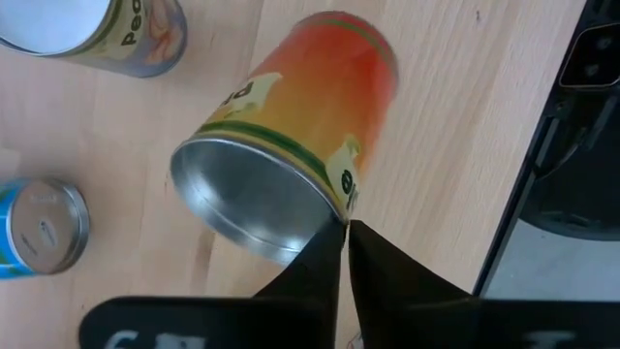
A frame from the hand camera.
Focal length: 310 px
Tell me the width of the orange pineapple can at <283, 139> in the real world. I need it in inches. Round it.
2 in
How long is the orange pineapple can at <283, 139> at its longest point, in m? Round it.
0.11 m
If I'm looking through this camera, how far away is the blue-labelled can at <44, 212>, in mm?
210 mm
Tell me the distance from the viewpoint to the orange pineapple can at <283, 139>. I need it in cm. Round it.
9 cm
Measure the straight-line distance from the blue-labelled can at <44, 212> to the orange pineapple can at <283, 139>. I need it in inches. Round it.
8 in
